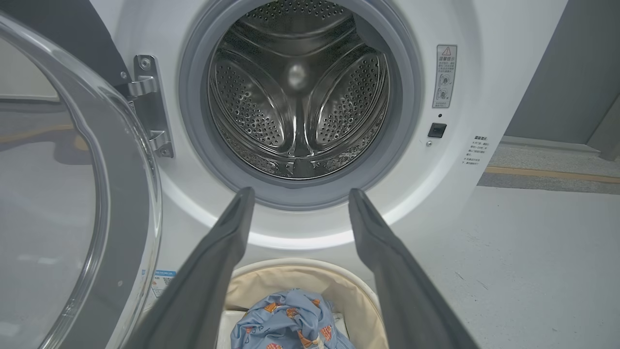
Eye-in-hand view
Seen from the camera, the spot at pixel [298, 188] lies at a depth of 434 mm.
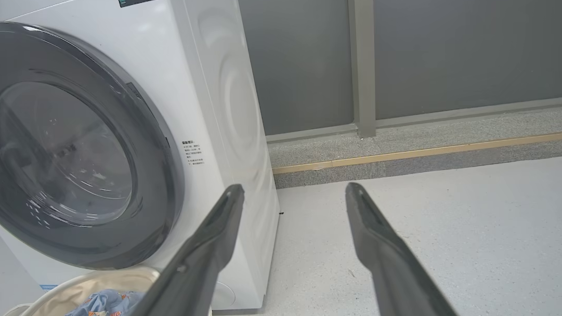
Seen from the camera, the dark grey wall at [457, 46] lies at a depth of 1175 mm.
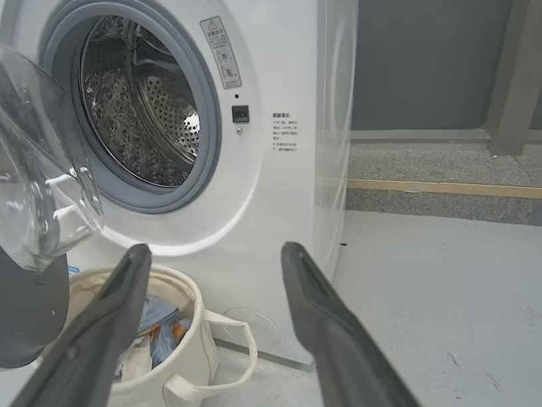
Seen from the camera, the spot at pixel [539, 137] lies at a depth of 1170 mm.
